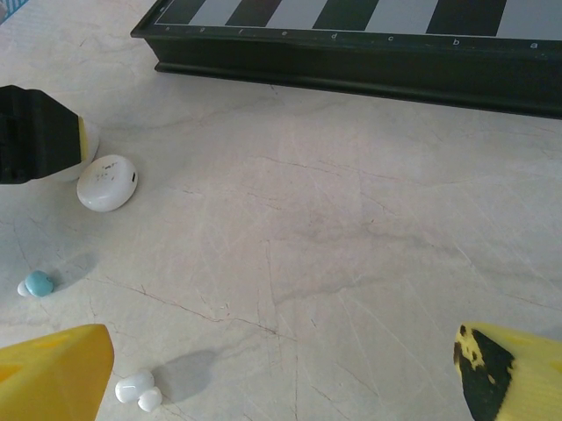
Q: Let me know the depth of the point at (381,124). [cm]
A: 24.5
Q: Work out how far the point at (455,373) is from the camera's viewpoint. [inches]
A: 6.5
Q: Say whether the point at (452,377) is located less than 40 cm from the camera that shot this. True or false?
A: true
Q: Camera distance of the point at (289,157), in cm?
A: 25.4
